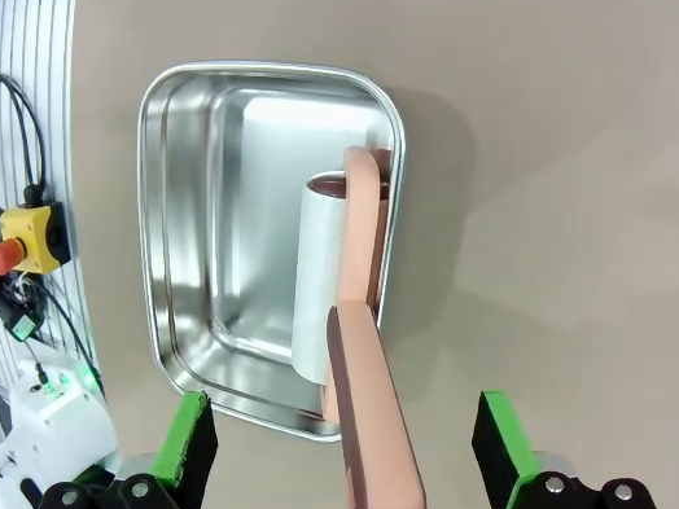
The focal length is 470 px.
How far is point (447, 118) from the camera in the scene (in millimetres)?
221

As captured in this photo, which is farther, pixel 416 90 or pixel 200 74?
pixel 416 90

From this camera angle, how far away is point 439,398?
274 millimetres

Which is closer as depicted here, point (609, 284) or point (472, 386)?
point (609, 284)

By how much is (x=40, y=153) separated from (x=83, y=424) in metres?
0.379

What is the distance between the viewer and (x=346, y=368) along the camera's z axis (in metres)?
0.157

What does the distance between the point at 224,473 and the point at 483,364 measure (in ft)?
0.792

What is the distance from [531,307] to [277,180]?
15.5 cm

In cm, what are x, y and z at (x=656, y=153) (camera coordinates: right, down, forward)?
(15.5, -5.2, 19.2)

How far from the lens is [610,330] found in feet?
0.745

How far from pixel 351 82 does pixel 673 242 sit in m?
0.180

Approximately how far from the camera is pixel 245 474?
1.157ft

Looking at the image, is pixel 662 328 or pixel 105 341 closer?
pixel 662 328

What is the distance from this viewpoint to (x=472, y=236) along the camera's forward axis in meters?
0.236

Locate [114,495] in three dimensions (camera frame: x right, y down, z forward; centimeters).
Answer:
(-5.4, 5.6, 9.2)

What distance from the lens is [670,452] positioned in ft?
0.773

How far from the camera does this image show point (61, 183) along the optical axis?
50.6cm
